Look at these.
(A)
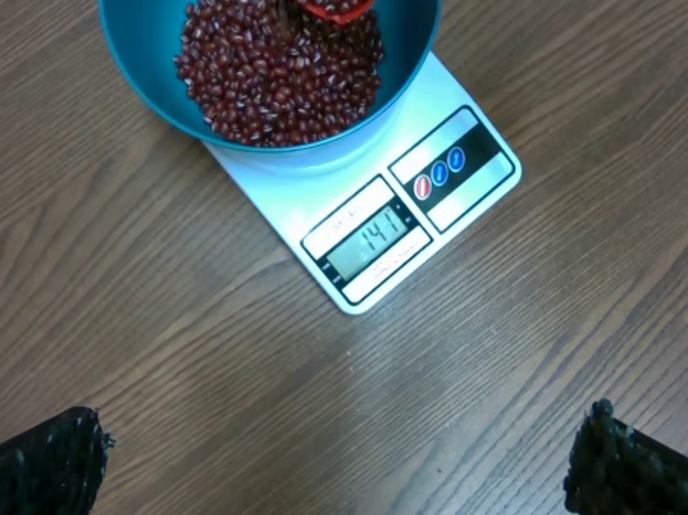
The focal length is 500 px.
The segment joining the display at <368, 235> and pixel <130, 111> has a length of 0.183 m.
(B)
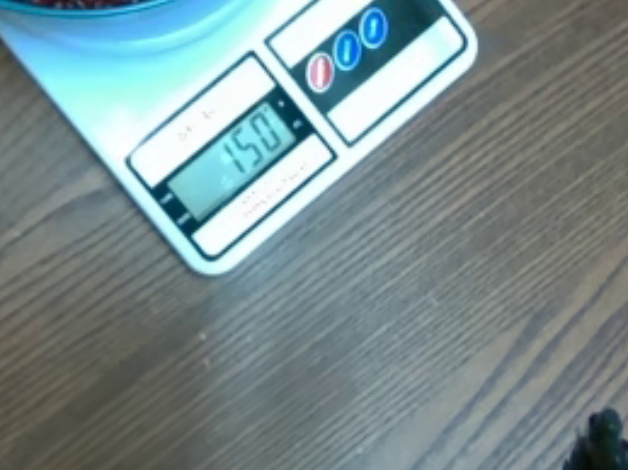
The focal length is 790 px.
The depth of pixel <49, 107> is 0.317 m.
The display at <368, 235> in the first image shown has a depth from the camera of 0.315 m.
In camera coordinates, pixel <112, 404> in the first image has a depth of 0.320 m.
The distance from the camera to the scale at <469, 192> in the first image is 0.321 m.
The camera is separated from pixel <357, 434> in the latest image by 0.337 m.
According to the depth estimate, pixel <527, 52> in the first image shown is 0.348 m from the camera.
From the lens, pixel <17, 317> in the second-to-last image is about 0.323 m away.
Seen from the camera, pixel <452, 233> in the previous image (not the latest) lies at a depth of 0.321 m.
